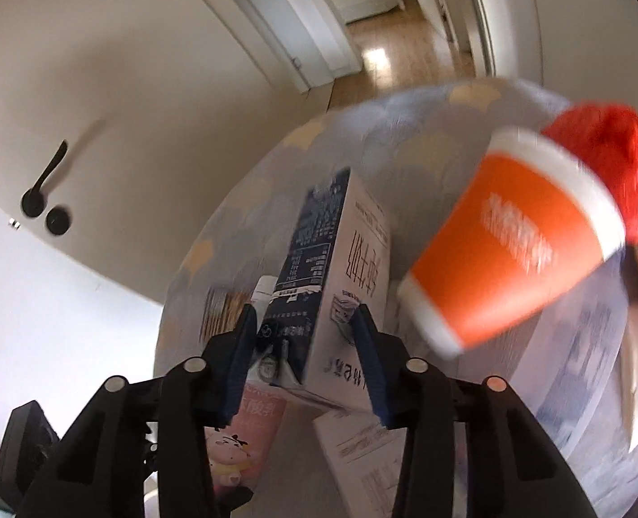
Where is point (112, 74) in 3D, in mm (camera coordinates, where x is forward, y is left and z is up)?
(366, 441, 392)

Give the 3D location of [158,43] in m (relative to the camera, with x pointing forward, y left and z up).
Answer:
(0.448, 0.400, 0.542)

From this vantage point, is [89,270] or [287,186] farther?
[89,270]

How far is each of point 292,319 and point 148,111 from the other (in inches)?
25.02

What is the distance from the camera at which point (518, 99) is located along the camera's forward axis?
174 millimetres

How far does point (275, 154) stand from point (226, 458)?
11.91 inches

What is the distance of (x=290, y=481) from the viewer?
0.151m

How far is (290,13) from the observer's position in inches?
55.46

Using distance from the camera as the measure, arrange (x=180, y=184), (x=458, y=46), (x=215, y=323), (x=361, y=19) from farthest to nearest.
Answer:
(x=361, y=19) → (x=458, y=46) → (x=180, y=184) → (x=215, y=323)

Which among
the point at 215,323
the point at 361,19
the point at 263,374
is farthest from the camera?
the point at 361,19

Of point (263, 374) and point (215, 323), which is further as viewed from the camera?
point (215, 323)

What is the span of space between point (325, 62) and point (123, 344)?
225.6 centimetres

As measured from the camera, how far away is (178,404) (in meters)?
0.058

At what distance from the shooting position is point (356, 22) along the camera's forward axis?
2.446 metres

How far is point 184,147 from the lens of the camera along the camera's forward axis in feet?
1.934

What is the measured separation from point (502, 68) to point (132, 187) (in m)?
1.093

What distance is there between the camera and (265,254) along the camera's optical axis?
0.245 metres

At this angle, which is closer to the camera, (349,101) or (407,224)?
(407,224)

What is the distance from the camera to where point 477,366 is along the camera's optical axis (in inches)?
5.22

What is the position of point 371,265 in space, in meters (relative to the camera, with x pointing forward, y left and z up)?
(0.148, -0.028, -0.003)

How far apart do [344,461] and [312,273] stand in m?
0.128

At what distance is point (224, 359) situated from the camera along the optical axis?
0.265ft

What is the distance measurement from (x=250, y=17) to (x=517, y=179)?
2.257 metres
